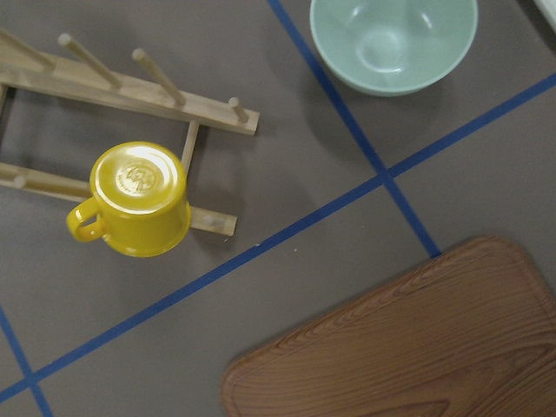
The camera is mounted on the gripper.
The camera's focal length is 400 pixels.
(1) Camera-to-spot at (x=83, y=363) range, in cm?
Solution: 39.1
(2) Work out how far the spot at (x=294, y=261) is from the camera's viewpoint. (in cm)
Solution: 37.7
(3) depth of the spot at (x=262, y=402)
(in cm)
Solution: 35.7
